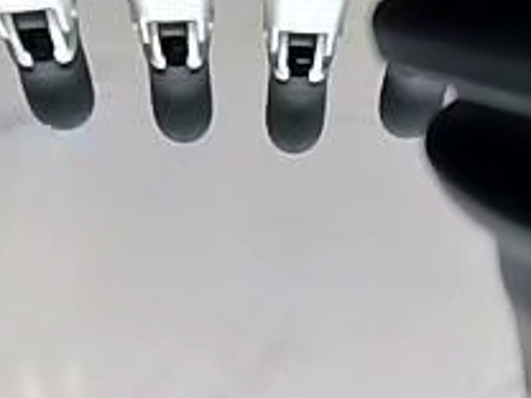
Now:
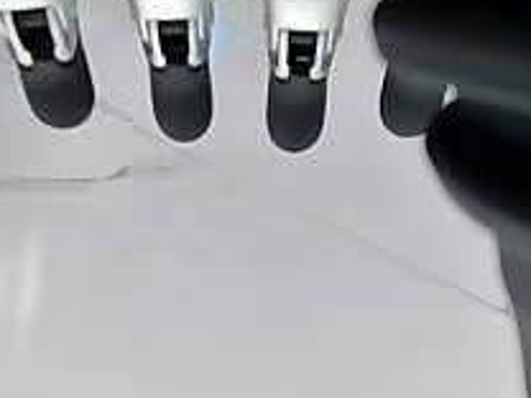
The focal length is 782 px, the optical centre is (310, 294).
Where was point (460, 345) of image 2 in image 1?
[372, 147]
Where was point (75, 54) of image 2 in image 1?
on the gripper
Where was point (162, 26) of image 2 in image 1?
on the gripper
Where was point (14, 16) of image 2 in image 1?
on the gripper
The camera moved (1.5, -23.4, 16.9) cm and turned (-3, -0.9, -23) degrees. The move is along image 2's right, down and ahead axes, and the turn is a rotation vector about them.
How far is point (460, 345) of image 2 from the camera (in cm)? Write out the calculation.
In image 1: (372, 147)
Lens distortion: small
With the camera's turn undone = (372, 147) rotated by (3, 0.9, 23) degrees = (446, 144)
Parallax in y = 144 − 345 = -201 px
Pixels from centre = 144 − 294 = -150 px
Depth = (focal length × move down − pixels from centre × move ahead) ÷ parallax = (782 × (-23.4) − (-150) × 16.9) ÷ (-201) = (-18298.8 − (-2535)) ÷ (-201) = -15763.8 ÷ (-201) = 78.4 cm
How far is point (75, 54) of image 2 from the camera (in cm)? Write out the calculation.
In image 1: it moves with the camera, so can't triangulate
Depth ≈ 15.3 cm
